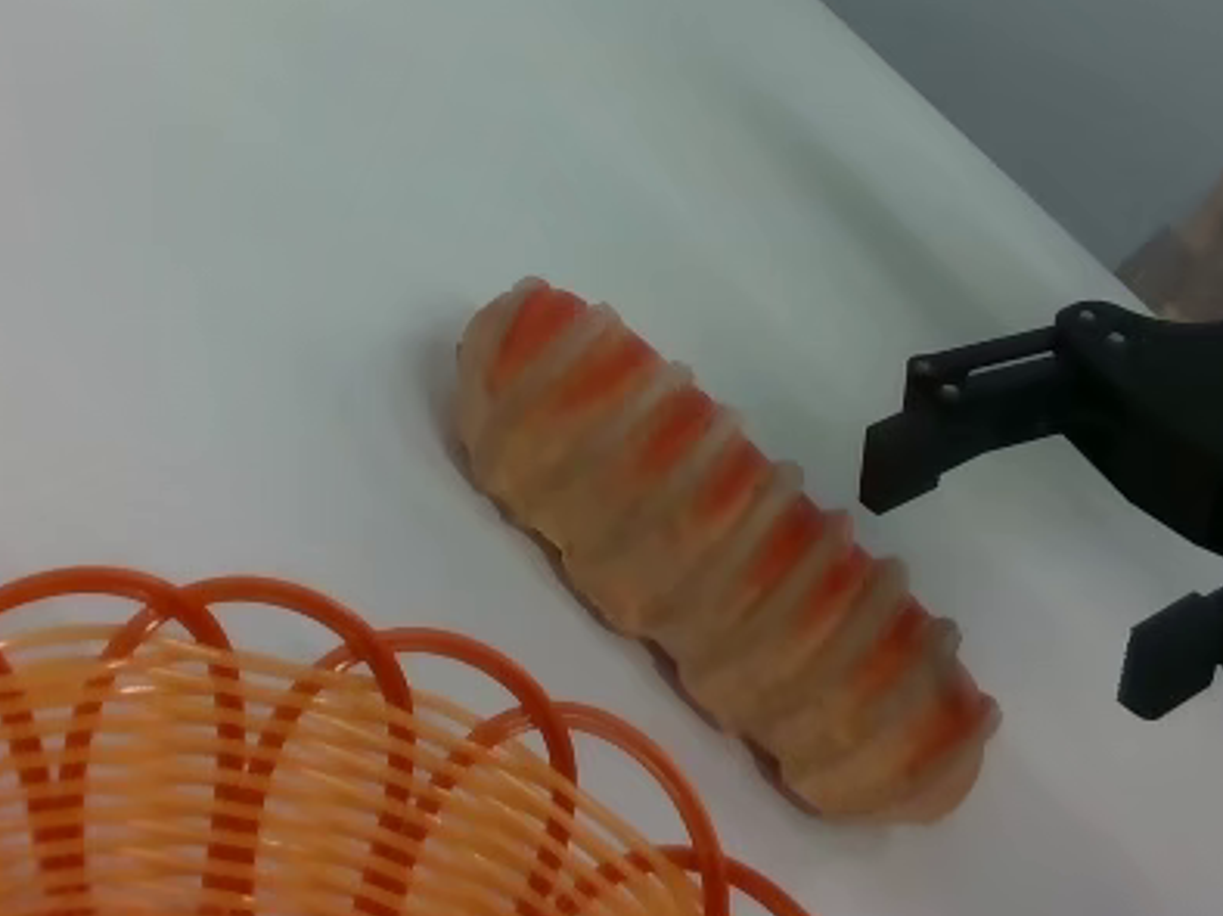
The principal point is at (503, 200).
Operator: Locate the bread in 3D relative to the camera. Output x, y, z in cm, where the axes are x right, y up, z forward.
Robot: 3.7, -6.7, 37.3
